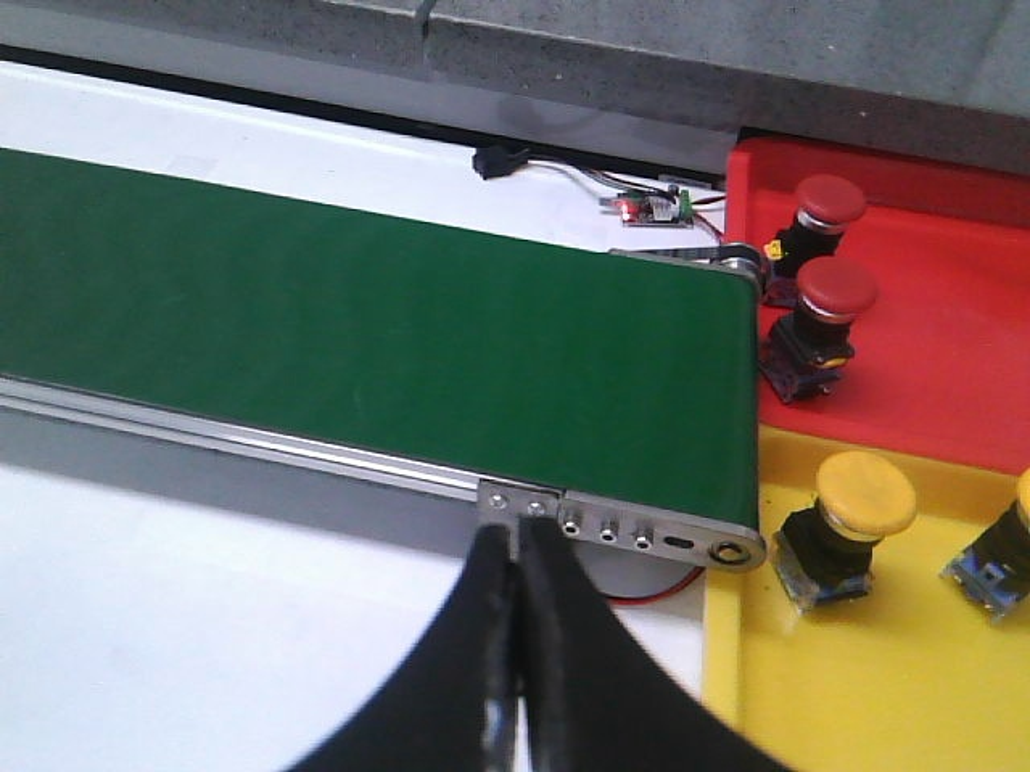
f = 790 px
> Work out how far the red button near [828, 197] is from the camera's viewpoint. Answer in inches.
about 16.8 inches
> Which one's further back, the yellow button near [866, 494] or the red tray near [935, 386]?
the red tray
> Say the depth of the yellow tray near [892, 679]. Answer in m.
about 0.335 meters
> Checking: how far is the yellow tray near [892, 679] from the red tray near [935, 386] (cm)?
about 17.7 centimeters
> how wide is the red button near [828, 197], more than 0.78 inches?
yes
